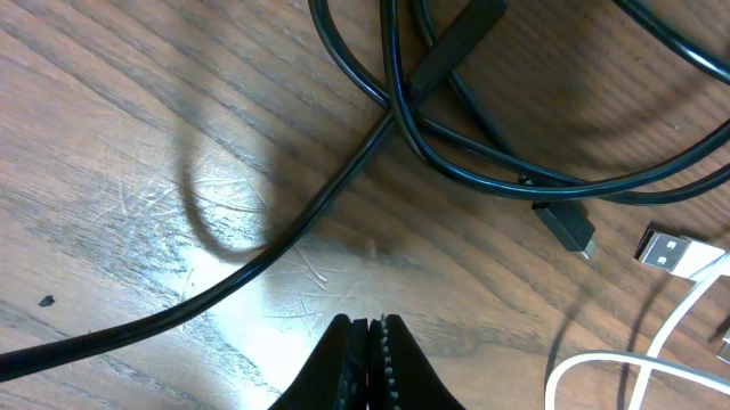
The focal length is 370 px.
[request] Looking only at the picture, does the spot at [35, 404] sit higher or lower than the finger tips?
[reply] lower
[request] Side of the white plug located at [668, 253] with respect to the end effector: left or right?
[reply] right
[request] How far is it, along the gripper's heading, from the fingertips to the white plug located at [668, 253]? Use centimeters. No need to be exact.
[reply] 4 cm
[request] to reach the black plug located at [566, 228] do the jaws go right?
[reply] yes
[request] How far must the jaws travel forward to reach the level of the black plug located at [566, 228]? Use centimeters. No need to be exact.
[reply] 3 cm
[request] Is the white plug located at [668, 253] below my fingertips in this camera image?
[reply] no
